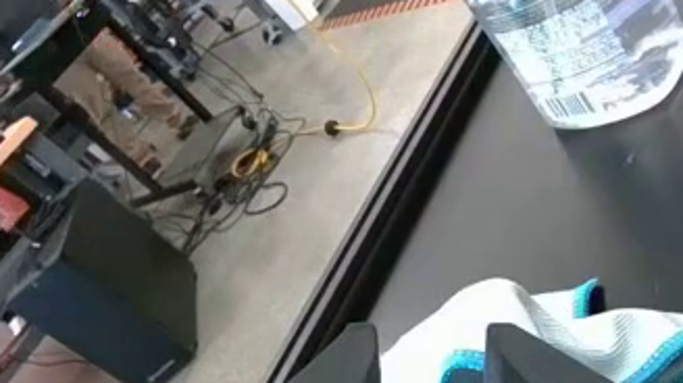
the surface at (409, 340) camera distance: 0.24m
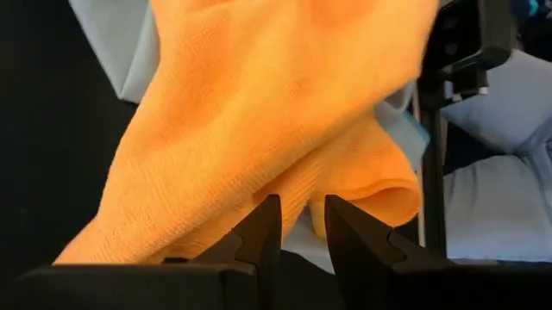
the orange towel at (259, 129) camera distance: 0.11m
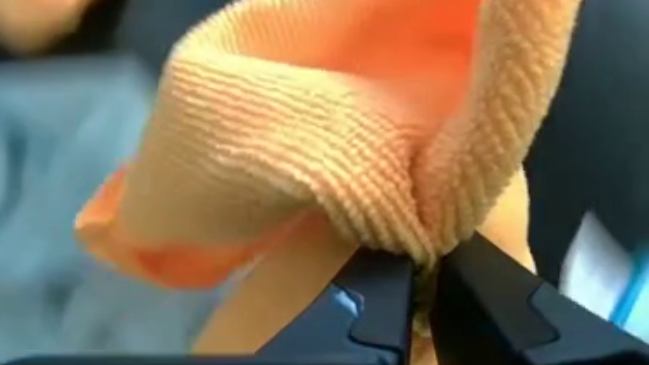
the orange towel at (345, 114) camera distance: 0.10m
